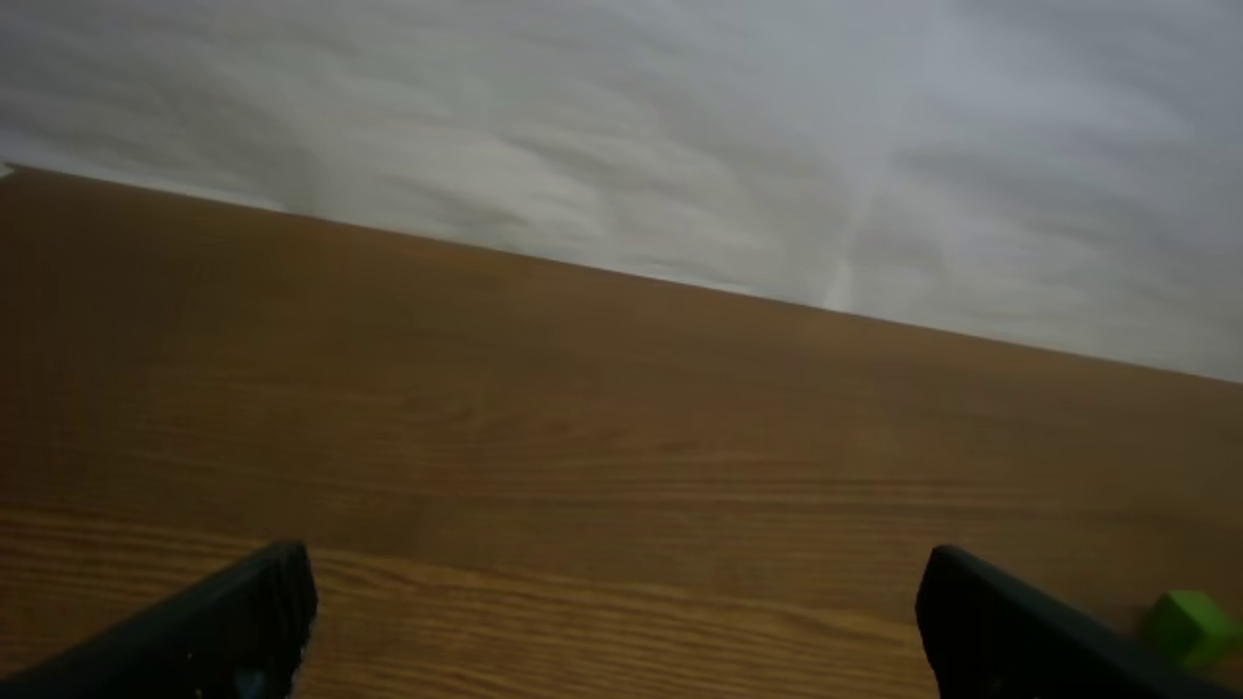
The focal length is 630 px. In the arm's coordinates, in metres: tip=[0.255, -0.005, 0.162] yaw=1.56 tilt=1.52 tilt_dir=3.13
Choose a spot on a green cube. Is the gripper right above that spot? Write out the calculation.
Green cube: at (1189, 626)
Going straight down, the gripper lands: below the image
Gap right in the image ≈ 0.338 m
Gap up in the image ≈ 0.162 m
Image right, in the arm's axes = (cos(yaw), sin(yaw)) = (cos(1.56), sin(1.56)) = (0.011, 1.000)
Image up, in the arm's axes = (-sin(yaw), cos(yaw)) = (-1.000, 0.011)
Move = gap right * image right + gap up * image up = 0.338 * (0.011, 1.000) + 0.162 * (-1.000, 0.011) = (-0.158, 0.340) m
Target = tip + move = (0.255, -0.005) + (-0.158, 0.340) = (0.097, 0.335) m
Distance to move = sqrt((-0.158)^2 + 0.340^2) = 0.375 m
Lined up (within 0.02 m)? 0.375 >= 0.02, so no
